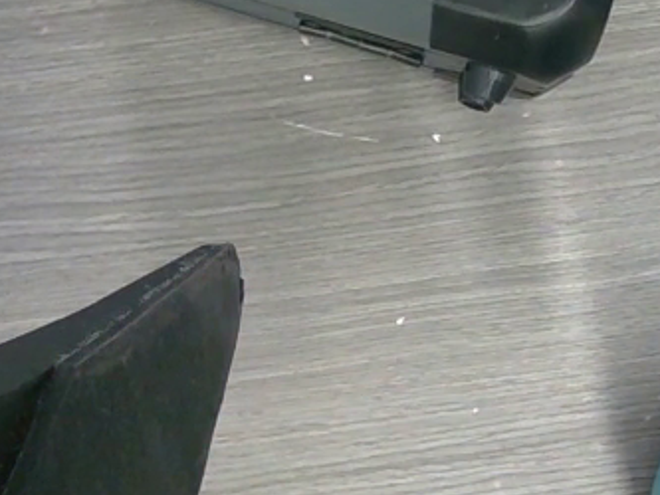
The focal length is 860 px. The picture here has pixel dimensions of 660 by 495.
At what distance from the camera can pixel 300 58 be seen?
342 mm

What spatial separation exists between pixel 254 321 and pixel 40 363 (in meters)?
0.25

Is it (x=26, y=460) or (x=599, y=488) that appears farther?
(x=599, y=488)

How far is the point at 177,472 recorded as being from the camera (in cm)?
13.0

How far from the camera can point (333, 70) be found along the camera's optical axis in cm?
34.0

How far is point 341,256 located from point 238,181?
0.05 metres

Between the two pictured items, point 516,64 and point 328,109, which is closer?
point 516,64

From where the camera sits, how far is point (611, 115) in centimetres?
32.5

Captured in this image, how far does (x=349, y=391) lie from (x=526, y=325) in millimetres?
74

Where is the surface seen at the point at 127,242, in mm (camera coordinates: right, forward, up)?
(-77, 356, 3)

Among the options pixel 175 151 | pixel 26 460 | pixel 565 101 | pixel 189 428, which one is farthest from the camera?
pixel 175 151

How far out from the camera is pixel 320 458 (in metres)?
0.35

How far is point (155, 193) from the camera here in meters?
0.35

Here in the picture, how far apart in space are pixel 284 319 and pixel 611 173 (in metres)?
0.14

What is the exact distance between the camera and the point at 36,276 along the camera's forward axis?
14.28 inches

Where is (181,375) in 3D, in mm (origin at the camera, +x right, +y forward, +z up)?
(-20, 130, -18)

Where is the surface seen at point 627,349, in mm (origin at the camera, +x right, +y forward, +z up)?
(117, 329, -41)

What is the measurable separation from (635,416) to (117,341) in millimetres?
271

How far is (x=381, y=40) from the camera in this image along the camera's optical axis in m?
0.26

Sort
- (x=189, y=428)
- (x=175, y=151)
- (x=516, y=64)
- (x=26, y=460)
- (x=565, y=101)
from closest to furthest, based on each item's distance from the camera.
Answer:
(x=26, y=460) < (x=189, y=428) < (x=516, y=64) < (x=565, y=101) < (x=175, y=151)

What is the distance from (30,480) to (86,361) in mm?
15

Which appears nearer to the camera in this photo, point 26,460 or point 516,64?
point 26,460

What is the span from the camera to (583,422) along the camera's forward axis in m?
0.33
